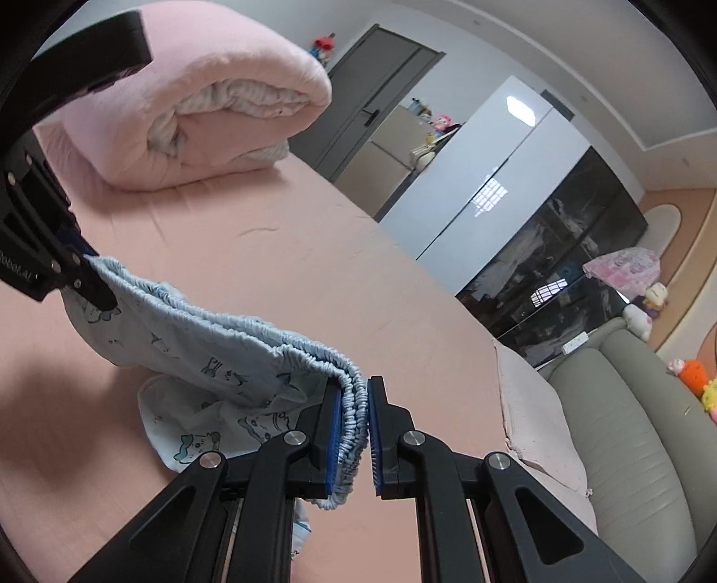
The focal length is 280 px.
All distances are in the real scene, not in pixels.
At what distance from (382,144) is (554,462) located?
7.299 feet

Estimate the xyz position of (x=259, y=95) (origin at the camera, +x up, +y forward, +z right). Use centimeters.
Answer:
(46.1, 42.5, -21.1)

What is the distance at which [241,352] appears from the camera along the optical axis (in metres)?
0.113

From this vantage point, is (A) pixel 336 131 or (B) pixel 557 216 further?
(A) pixel 336 131

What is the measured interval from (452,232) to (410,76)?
5.377ft

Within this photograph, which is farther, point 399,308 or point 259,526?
point 399,308

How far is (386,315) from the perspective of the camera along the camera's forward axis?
0.638m

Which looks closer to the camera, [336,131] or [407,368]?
[407,368]

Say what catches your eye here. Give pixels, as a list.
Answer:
- pants [210, 354]

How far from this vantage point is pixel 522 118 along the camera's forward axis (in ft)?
4.233

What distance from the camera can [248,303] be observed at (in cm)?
39.0

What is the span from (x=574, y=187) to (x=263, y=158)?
75.93 inches

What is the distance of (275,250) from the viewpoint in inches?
21.01

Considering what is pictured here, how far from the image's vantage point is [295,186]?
905 millimetres

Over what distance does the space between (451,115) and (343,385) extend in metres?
2.325

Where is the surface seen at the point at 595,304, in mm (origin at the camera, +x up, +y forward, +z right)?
(70, 1574, 1832)

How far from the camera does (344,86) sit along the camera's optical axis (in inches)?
83.63

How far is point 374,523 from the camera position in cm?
25.8
